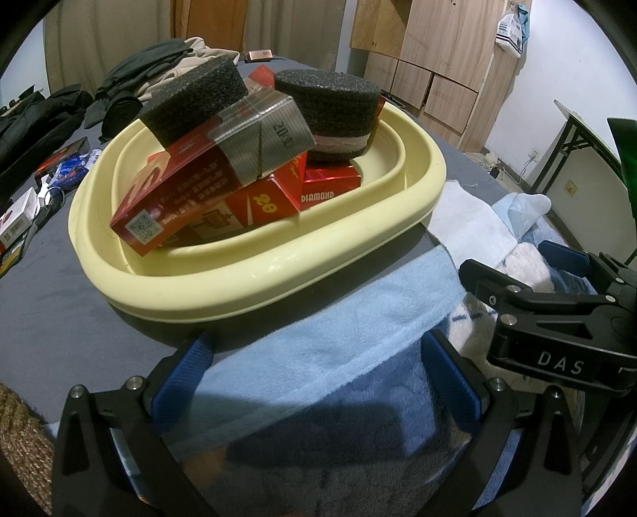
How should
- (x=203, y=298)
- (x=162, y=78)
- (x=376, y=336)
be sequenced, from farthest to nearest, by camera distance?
(x=162, y=78) > (x=376, y=336) > (x=203, y=298)

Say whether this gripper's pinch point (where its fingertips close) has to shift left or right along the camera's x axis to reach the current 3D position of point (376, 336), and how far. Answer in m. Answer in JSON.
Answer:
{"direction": "right", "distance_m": 0.028}

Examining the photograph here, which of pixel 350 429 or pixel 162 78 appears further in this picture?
pixel 162 78

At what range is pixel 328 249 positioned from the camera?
86 millimetres

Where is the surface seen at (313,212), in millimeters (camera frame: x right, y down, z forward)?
(-1, -21, 106)

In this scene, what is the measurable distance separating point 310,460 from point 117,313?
4.89 inches

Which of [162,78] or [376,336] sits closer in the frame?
[376,336]

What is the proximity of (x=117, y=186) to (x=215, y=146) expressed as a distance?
114mm

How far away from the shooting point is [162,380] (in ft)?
0.209

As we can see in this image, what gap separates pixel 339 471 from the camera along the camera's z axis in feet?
0.236

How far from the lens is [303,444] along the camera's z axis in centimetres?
7.9

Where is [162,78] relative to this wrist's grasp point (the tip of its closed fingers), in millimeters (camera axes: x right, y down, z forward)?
(-265, -354, 142)

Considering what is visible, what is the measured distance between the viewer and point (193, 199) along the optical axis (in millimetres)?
84

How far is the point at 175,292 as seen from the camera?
0.245 feet

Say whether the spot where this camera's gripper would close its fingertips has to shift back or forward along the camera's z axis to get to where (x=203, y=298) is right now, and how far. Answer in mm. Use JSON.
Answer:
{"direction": "back", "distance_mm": 55}

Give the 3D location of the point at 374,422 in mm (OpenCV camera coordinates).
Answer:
(25, 68, 85)

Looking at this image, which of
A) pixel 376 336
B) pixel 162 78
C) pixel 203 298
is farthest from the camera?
pixel 162 78

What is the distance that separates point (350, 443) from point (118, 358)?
0.120 m

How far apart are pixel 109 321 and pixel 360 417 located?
0.140 m

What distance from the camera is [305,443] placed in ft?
0.259

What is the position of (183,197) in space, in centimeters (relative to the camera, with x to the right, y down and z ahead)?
(-5.0, -2.5, 8.2)

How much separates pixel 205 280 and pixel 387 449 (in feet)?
0.327

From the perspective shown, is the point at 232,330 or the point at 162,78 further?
the point at 162,78

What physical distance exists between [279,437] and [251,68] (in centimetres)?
54.3

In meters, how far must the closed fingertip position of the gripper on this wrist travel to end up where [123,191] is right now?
0.162

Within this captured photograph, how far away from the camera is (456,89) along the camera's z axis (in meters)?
1.031

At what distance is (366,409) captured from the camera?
0.089 metres
